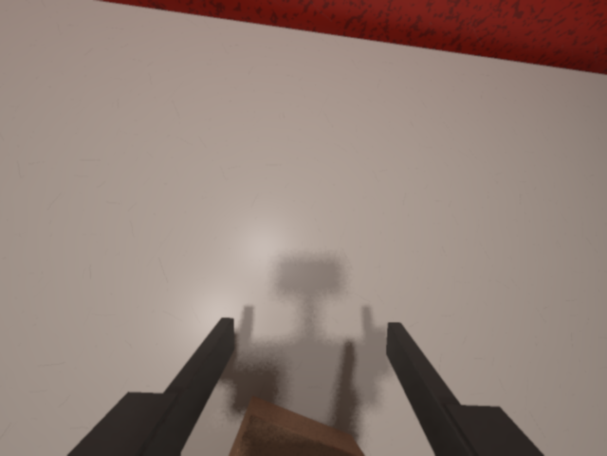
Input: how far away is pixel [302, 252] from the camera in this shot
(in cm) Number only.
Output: 23.1
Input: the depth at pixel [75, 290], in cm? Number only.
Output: 18.7
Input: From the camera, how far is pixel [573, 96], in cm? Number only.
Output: 39.9
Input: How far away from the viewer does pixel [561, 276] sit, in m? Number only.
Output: 0.283
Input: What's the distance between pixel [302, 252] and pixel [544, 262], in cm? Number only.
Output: 30.3
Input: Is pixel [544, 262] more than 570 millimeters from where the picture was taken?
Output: no
